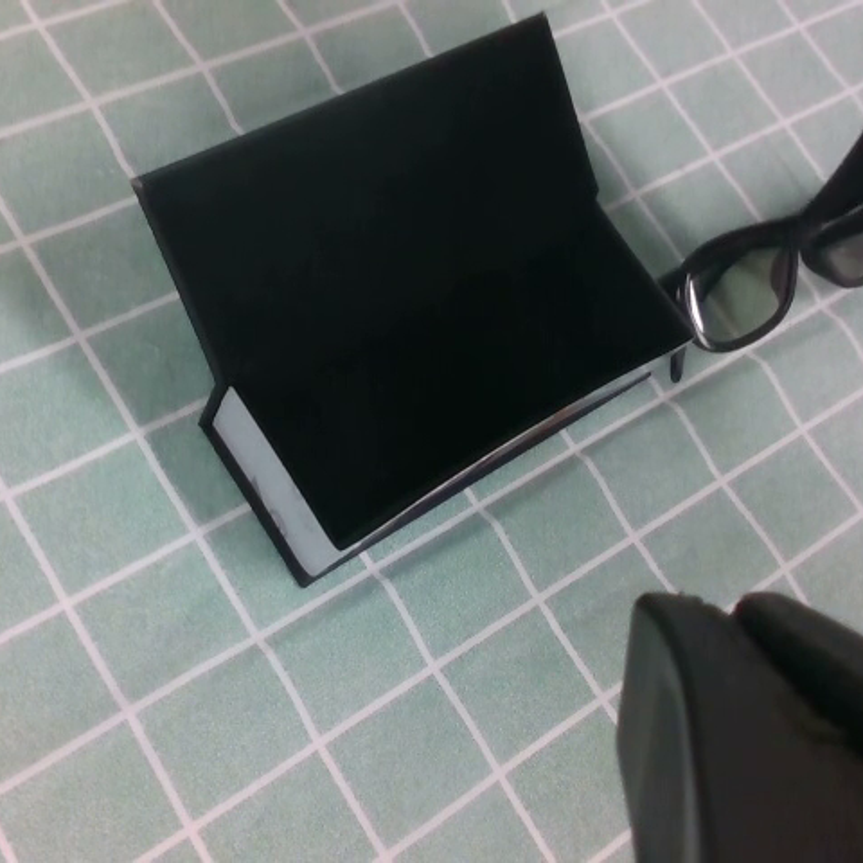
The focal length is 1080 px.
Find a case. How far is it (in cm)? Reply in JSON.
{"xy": [419, 324], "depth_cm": 35.8}
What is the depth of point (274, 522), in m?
0.356
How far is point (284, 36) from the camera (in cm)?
43.5
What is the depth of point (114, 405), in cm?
36.4
